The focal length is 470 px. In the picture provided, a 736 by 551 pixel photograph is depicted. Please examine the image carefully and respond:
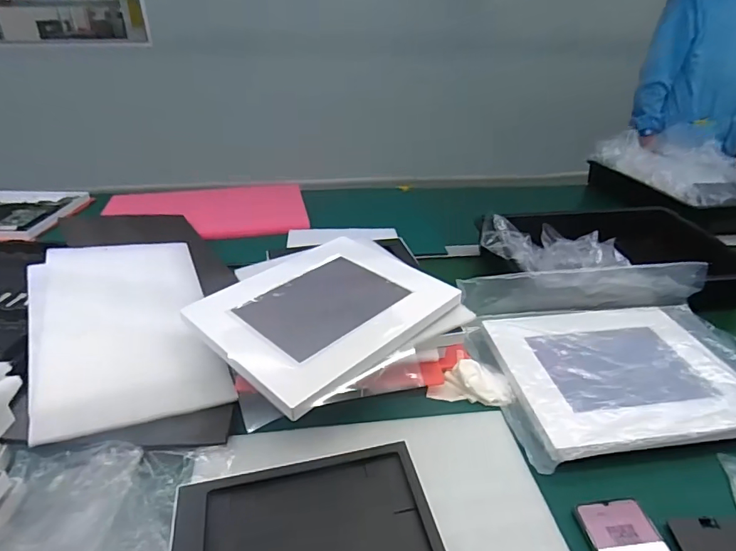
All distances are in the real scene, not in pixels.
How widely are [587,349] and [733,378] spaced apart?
0.171 metres

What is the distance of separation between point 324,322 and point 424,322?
0.430 ft

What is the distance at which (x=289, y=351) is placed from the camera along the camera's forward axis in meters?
0.562

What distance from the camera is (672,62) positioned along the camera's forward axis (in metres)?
1.519

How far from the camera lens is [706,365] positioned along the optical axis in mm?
627

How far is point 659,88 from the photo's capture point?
155.3 centimetres

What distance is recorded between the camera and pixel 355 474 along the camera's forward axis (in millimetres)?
496

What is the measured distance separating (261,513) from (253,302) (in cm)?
27.8

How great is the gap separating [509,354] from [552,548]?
25.6 cm

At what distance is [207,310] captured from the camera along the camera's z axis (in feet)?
2.041

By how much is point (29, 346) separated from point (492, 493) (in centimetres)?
61.1

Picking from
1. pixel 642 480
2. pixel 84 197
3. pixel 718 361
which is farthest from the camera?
pixel 84 197

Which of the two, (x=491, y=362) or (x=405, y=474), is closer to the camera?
(x=405, y=474)

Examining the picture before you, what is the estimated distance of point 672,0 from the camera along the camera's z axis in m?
1.481

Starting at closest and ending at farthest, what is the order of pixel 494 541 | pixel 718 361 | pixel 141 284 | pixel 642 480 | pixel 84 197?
pixel 494 541, pixel 642 480, pixel 718 361, pixel 141 284, pixel 84 197

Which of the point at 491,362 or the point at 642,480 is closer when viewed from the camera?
the point at 642,480

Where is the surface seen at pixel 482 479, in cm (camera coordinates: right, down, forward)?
(12.7, 22.6, 51.8)

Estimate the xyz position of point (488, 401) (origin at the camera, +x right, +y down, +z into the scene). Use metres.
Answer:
(0.159, 0.165, 0.614)

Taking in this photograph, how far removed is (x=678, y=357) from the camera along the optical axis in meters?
0.649

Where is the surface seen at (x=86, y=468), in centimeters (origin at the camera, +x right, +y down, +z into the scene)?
(-29.8, 20.4, 49.6)

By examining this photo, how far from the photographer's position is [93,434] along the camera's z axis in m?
0.526

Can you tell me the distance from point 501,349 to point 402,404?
0.176 metres

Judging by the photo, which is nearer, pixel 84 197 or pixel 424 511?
pixel 424 511
